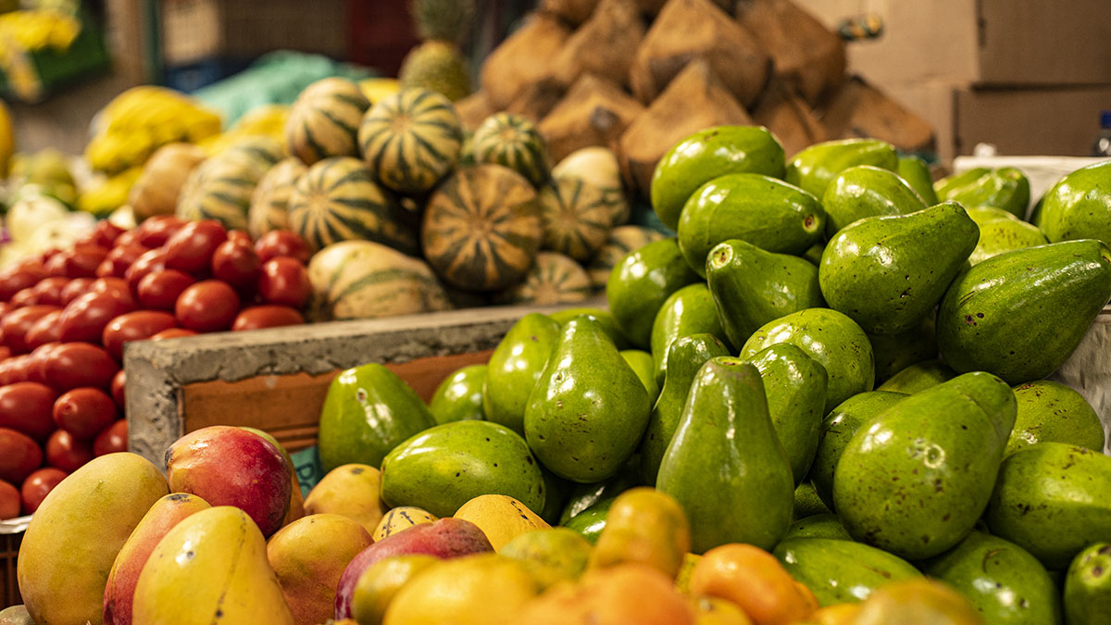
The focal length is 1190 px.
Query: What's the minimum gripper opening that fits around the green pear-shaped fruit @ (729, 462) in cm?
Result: The green pear-shaped fruit @ (729, 462): about 8.1 cm.
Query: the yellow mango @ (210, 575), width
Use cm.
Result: That'd be about 8.6 cm.
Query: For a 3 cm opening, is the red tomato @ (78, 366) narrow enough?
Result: no
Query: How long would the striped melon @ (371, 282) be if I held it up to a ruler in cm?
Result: around 15.9 cm
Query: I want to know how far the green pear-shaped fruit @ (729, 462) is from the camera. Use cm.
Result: It's 76.6 cm away.
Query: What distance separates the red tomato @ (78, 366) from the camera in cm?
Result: Roughly 124.2 cm from the viewpoint.
